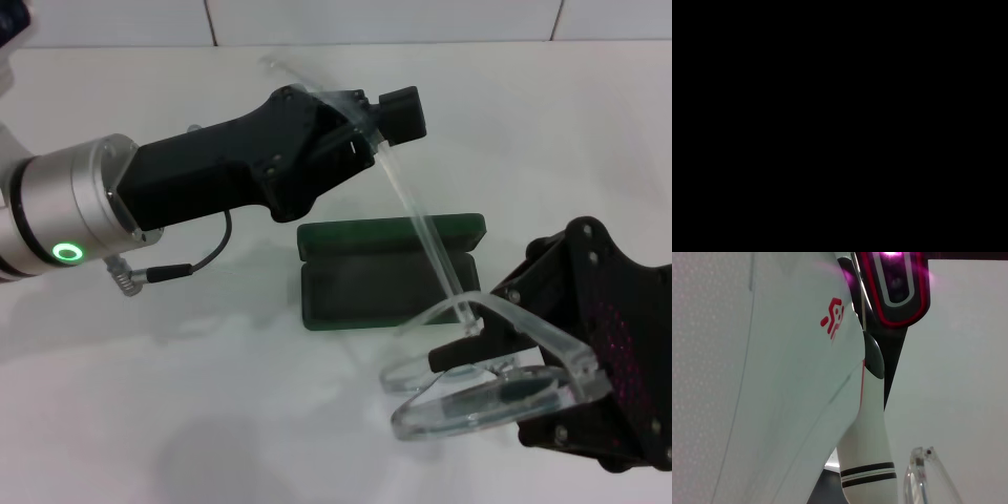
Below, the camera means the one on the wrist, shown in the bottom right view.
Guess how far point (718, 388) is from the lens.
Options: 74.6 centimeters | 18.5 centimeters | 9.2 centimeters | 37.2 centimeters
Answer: 18.5 centimeters
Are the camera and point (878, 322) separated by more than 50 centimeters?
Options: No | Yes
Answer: No
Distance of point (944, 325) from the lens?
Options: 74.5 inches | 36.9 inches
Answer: 36.9 inches
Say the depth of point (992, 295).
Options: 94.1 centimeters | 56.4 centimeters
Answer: 94.1 centimeters
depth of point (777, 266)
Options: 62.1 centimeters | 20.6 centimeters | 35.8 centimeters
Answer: 20.6 centimeters
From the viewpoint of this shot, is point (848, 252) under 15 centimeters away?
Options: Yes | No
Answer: No
